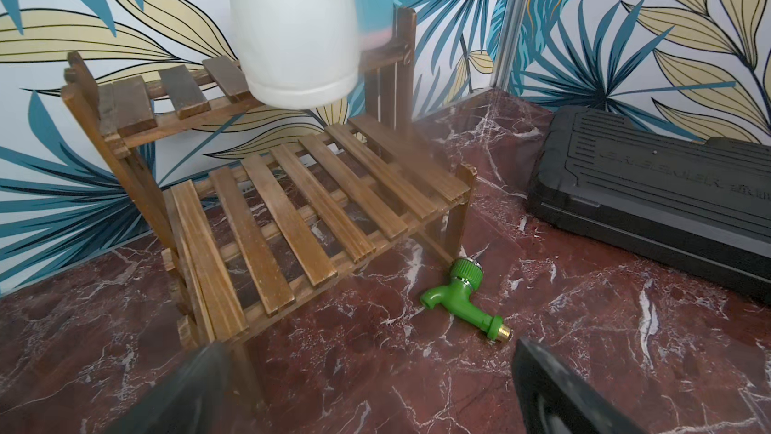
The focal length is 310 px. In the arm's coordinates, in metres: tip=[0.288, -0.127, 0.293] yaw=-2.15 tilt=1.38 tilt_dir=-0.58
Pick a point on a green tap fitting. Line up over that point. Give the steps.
Green tap fitting: at (452, 294)
Spot straight below the gripper: below the picture
Gap right in the picture ~ 0.105 m
Gap up in the picture ~ 0.182 m
Picture right, in the arm's axes = (cos(yaw), sin(yaw)) = (cos(-2.15), sin(-2.15)) = (-0.547, -0.837)
Picture up, in the arm's axes = (-sin(yaw), cos(yaw)) = (0.837, -0.547)
Move = gap right * picture right + gap up * picture up = 0.105 * (-0.547, -0.837) + 0.182 * (0.837, -0.547) = (0.095, -0.187) m
Goal = tip + move = (0.288, -0.127) + (0.095, -0.187) = (0.383, -0.314) m
Length of the move = sqrt(0.095**2 + (-0.187)**2) = 0.210 m
Lined up before moving (within 0.02 m)? 0.210 >= 0.02, so no
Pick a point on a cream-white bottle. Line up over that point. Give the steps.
Cream-white bottle: at (293, 9)
Spot straight below the gripper: below the picture
Gap right in the picture ~ -0.041 m
Gap up in the picture ~ 0.147 m
Picture right, in the arm's axes = (cos(yaw), sin(yaw)) = (cos(-2.15), sin(-2.15)) = (-0.547, -0.837)
Picture up, in the arm's axes = (-sin(yaw), cos(yaw)) = (0.837, -0.547)
Move = gap right * picture right + gap up * picture up = -0.041 * (-0.547, -0.837) + 0.147 * (0.837, -0.547) = (0.145, -0.046) m
Goal = tip + move = (0.288, -0.127) + (0.145, -0.046) = (0.433, -0.173) m
Length of the move = sqrt(0.145**2 + (-0.046)**2) = 0.152 m
Lined up before moving (within 0.02 m)? 0.152 >= 0.02, so no
